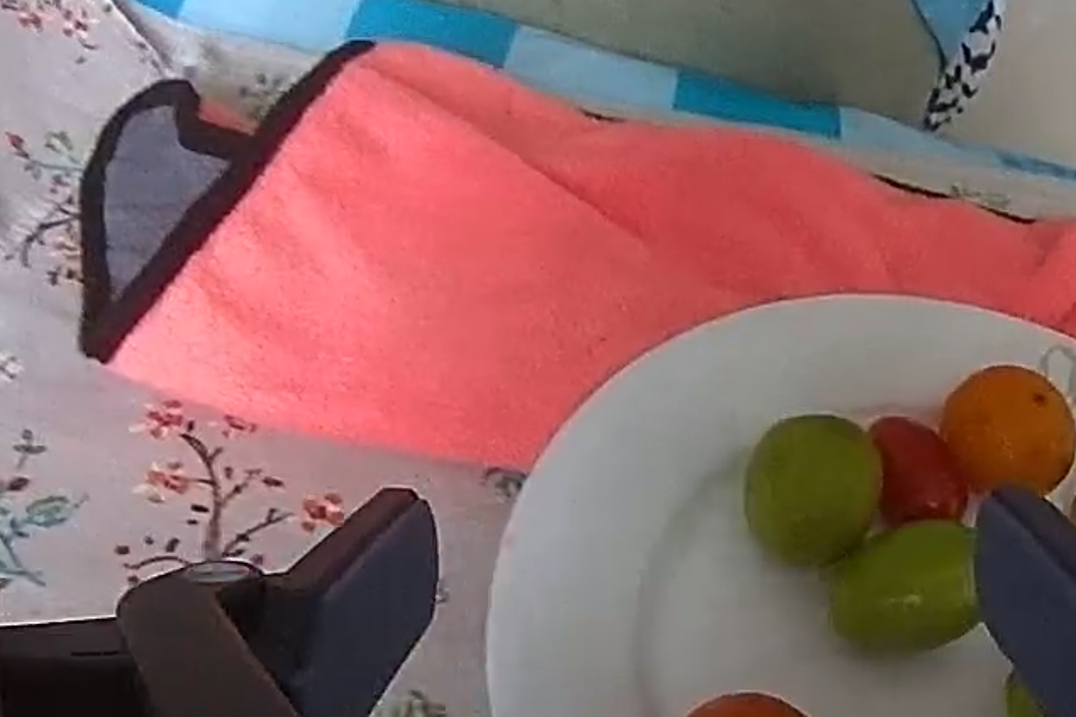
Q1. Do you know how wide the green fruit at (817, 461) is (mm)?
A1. Approximately 29 mm

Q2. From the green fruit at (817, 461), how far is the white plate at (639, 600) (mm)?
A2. Approximately 48 mm

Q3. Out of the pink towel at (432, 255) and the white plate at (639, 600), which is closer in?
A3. The white plate

